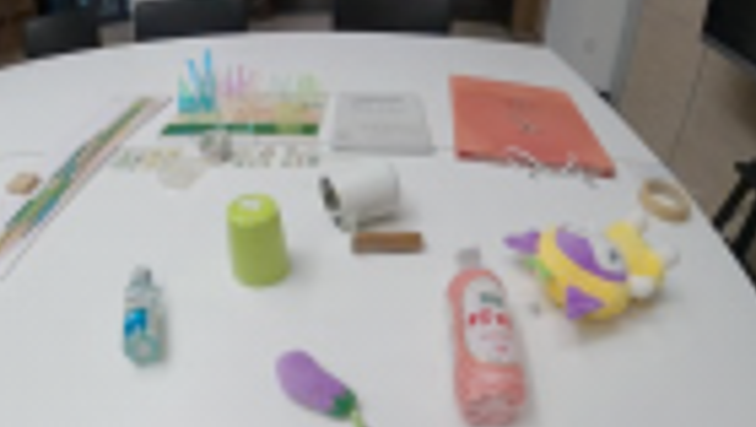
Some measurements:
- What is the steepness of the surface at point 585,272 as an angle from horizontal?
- 39 degrees
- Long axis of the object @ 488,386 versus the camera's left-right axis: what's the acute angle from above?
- 89 degrees
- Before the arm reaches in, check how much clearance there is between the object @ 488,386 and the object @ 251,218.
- 7.4 in
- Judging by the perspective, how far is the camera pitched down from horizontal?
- 37 degrees
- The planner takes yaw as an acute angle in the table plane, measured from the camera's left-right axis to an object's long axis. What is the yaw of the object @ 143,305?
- 71 degrees
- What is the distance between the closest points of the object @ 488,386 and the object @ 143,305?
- 11.4 in
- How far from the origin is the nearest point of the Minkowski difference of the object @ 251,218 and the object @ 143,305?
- 3.6 in
